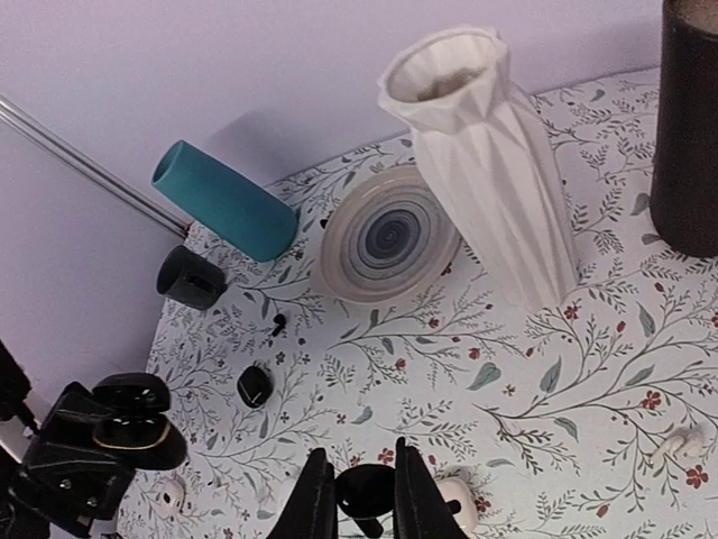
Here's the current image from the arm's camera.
Query: depth from camera for the spot at (615,375)
Give it in m.
Result: 0.256 metres
Query: Depth of the spot at (57,367) from the viewer? Give it in m.
Result: 0.567 metres
Query: Can you estimate how far the spot at (150,263) is from the spot at (422,229)? Give it in m.
Result: 0.661 metres
Query: How long would a straight line from the spot at (600,376) to the spot at (57,367) be? Give it in m.
Result: 0.849 metres
Query: Next, the distance between the spot at (489,339) and the spot at (615,375). Give it in m.
Result: 0.120 metres
Query: Find the difference in distance from the camera, the spot at (150,263) versus the spot at (422,229). Give it in m.
Result: 0.365 metres
Query: depth of the spot at (413,308)
Give it in m.
Result: 0.399 metres
Query: how much farther is the spot at (489,339) compared to the spot at (600,376)
Give it in m.
Result: 0.073 metres
